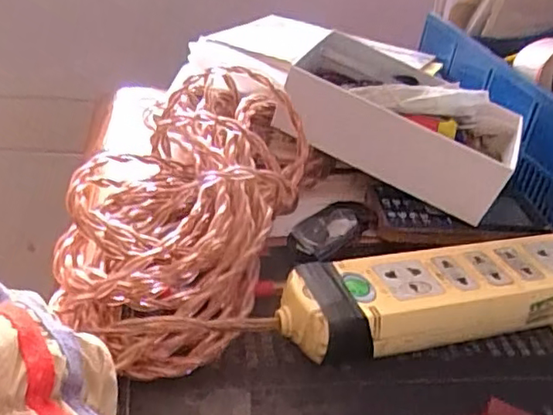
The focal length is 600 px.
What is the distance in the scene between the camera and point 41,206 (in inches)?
39.96

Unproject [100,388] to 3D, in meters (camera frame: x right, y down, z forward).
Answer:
(-0.072, 0.074, 0.247)

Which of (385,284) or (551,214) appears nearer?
(385,284)

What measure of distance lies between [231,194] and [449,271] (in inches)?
5.64

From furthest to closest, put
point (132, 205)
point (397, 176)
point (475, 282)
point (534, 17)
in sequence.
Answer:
point (534, 17)
point (397, 176)
point (132, 205)
point (475, 282)

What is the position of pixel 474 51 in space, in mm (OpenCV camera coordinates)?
(193, -152, 591)

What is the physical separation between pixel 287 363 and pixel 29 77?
0.80 m

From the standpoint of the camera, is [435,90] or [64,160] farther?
[64,160]

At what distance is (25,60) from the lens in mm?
950

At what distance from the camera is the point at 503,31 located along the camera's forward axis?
619 millimetres

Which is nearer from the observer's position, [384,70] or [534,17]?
[384,70]

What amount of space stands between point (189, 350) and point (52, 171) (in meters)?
0.78

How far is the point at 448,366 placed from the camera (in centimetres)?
34.2

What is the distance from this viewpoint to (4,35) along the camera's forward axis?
3.065 ft

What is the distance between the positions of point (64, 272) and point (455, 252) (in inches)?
9.32

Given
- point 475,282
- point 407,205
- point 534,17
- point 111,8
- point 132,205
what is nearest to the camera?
point 475,282

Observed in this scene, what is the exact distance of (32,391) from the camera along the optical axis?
21.7 cm

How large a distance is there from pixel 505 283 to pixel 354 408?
123 millimetres

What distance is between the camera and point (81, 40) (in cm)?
94.7

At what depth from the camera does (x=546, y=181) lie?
0.46m

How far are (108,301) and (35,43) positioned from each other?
0.75 meters

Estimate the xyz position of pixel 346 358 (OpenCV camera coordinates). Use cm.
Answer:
(3.9, 8.4, 33.6)

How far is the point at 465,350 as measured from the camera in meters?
0.36
